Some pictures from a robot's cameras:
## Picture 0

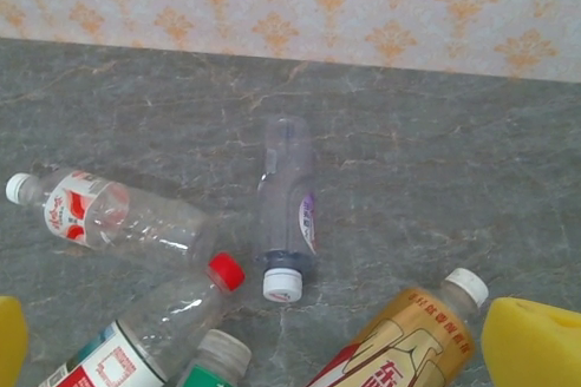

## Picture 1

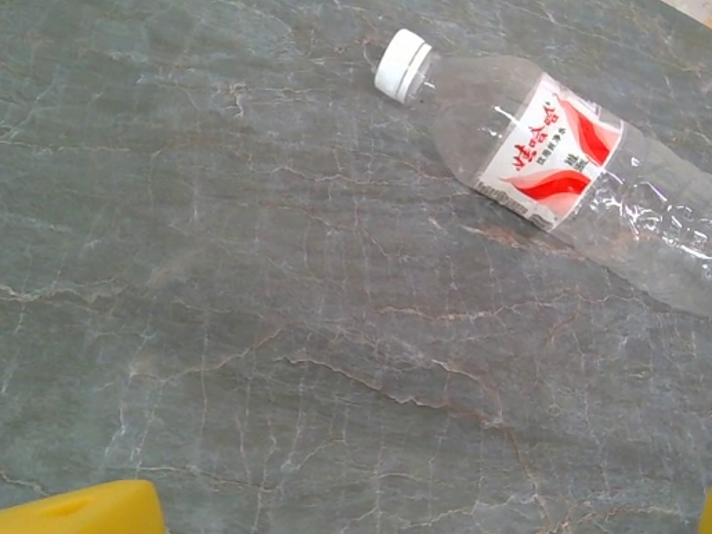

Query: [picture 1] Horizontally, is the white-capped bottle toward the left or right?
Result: right
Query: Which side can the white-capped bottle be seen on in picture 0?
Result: left
